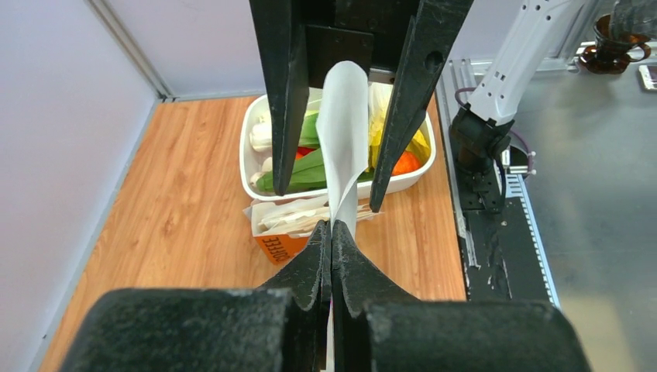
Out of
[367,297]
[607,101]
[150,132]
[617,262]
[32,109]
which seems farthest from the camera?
[150,132]

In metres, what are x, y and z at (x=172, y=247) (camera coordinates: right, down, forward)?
(-0.313, 0.113, 0.645)

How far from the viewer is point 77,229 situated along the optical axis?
0.666 meters

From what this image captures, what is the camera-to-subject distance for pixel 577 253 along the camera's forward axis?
53.3cm

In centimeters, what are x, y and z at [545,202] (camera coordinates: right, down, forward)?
(37.3, 2.4, 58.7)

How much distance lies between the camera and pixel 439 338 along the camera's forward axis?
0.101 ft

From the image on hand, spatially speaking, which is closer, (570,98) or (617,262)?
(617,262)

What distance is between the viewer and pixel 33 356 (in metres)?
0.573

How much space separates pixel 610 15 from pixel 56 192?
44.93 inches

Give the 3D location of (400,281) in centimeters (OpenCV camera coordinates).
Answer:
(10.8, 15.2, 55.2)

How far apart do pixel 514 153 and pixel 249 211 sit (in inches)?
19.93

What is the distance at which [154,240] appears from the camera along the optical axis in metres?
0.659

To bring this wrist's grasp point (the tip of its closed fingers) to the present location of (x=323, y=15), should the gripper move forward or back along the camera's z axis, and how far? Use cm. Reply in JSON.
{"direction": "forward", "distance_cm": 2.2}

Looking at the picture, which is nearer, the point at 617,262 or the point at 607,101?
the point at 617,262

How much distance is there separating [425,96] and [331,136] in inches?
1.94

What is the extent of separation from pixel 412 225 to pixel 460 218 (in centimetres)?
8.5

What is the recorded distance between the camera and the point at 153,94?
900 mm

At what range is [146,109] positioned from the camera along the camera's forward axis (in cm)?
87.5

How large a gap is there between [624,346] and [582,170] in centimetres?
29.9

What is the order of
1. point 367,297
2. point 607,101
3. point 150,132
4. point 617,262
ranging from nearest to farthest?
point 367,297, point 617,262, point 607,101, point 150,132

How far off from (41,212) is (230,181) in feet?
1.092

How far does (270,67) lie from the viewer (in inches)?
6.30

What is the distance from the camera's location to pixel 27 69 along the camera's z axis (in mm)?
584

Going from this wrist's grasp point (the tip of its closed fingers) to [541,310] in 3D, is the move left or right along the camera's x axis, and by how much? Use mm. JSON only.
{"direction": "right", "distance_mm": 22}

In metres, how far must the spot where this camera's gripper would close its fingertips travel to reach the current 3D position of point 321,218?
0.364

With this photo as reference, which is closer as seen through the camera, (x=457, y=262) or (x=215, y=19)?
(x=457, y=262)

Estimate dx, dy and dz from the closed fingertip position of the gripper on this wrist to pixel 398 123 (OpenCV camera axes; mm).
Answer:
(32, -49, 12)
